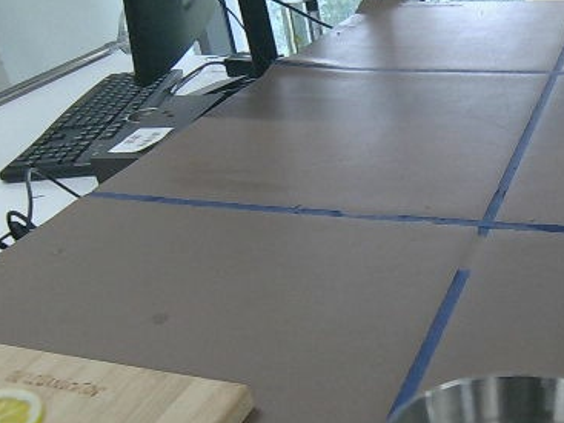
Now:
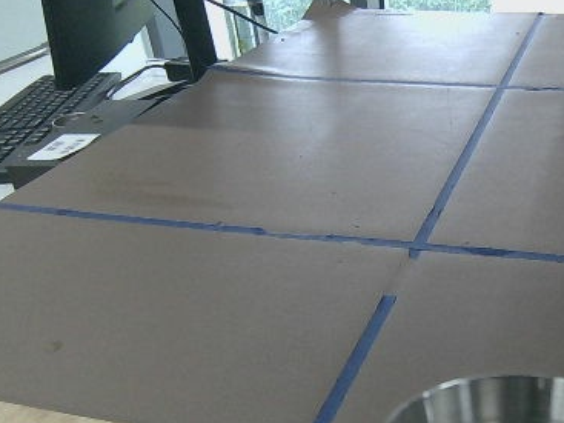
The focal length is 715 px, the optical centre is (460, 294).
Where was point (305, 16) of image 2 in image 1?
[358, 10]
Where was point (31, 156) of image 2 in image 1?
[112, 149]
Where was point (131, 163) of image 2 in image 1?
[209, 153]
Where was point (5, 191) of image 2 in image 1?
[90, 183]
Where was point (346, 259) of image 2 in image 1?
[419, 237]
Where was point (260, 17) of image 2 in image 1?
[314, 12]
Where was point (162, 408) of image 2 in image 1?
[264, 371]
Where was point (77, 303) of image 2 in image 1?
[176, 280]
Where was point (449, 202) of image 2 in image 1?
[512, 183]
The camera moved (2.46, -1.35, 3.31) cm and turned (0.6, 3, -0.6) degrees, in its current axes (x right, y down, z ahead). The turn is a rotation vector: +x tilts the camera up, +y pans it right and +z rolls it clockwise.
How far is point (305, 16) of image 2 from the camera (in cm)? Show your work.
Match in image 1: (358, 10)
Lens distortion: small
Corrected for the turn = (358, 10) rotated by (-0.6, -3, 0.6) degrees = (323, 15)
Disparity in x = 323 - 305 = 18 px
Pixels from centre = 323 - 460 = -137 px
Depth = (focal length * move right - pixels from centre * move ahead) / disparity = (715 * 2.46 - (-137) * 3.31) / 18 = (1758.9 - (-453.47)) / 18 = 2212.37 / 18 = 122.9 cm
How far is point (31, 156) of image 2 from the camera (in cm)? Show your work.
Match in image 1: (112, 149)
Lens distortion: small
Corrected for the turn = (112, 149) rotated by (-0.6, -3, 0.6) degrees = (67, 149)
Disparity in x = 67 - 31 = 36 px
Pixels from centre = 67 - 460 = -393 px
Depth = (focal length * move right - pixels from centre * move ahead) / disparity = (715 * 2.46 - (-393) * 3.31) / 36 = (1758.9 - (-1300.83)) / 36 = 3059.73 / 36 = 85.0 cm
